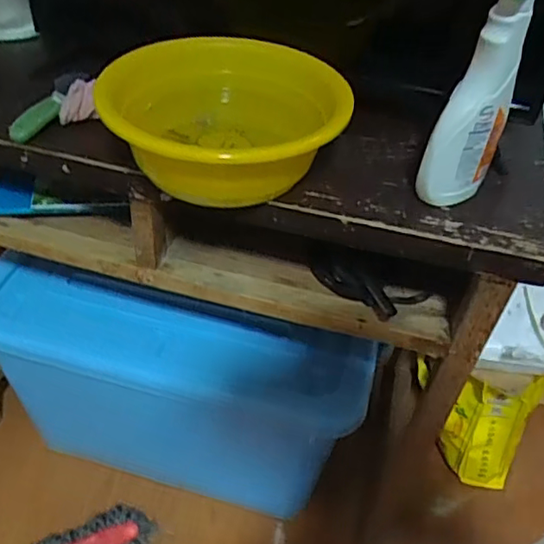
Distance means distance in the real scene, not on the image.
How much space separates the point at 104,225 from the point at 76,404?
1.205 feet

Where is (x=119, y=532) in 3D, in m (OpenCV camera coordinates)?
(-0.294, 0.503, 1.087)

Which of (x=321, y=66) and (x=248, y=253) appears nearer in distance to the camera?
(x=321, y=66)

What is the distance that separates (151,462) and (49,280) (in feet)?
1.397

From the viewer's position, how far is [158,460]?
45.39 inches

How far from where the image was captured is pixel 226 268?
81.9cm

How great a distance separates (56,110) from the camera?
2.516 feet

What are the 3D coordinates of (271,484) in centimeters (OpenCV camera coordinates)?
(-0.1, 41.5, 111.5)

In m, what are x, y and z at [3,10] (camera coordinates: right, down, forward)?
(-0.431, -0.419, 0.931)

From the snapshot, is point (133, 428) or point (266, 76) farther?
point (133, 428)

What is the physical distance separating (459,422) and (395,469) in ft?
0.766

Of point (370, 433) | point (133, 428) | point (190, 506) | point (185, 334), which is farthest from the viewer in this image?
point (370, 433)

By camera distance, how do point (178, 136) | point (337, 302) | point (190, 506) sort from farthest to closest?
1. point (190, 506)
2. point (337, 302)
3. point (178, 136)

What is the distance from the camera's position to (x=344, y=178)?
714 mm

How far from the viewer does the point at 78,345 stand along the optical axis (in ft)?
3.022

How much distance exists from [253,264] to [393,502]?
31.07 inches

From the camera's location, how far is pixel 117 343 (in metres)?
0.939

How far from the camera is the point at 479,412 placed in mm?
1155

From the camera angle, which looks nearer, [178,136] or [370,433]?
[178,136]

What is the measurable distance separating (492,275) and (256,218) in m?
0.271

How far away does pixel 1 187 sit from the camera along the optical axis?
886 mm

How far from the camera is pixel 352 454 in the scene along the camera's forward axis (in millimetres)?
1279

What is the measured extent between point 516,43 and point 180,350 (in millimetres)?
626
